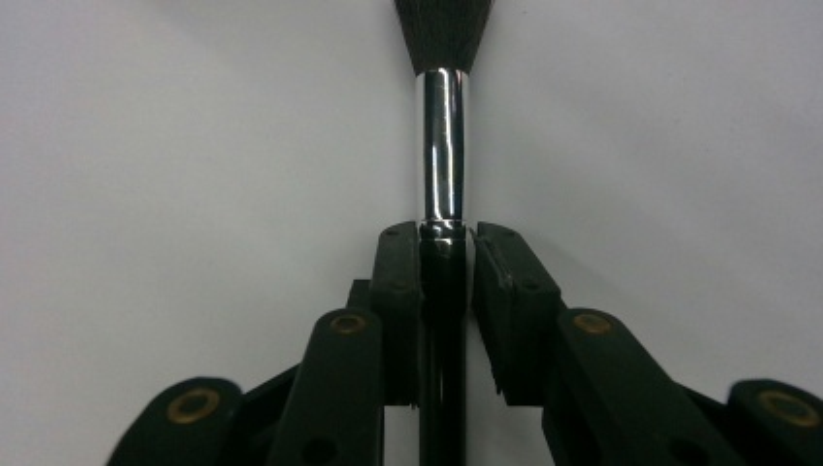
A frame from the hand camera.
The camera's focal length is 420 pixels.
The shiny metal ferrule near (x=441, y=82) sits 89mm from the camera.
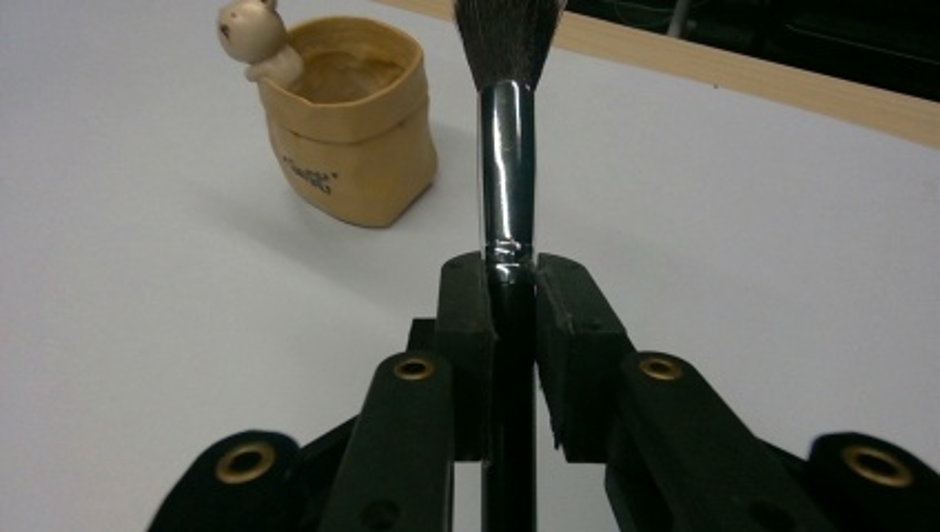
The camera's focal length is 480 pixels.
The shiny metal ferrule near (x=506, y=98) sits 88mm from the camera.
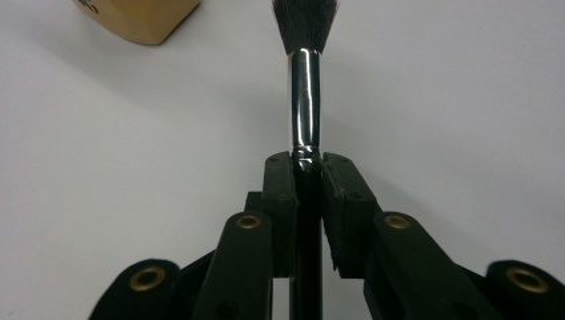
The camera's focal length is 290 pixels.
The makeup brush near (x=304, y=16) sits 87mm from the camera.
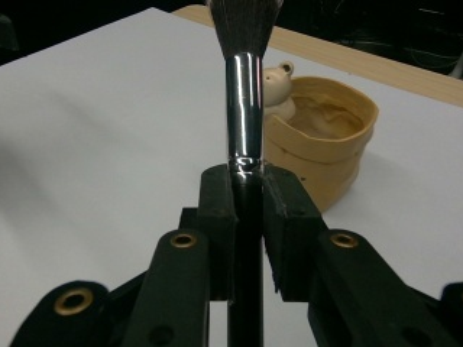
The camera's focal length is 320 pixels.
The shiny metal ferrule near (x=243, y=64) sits 89mm from the camera.
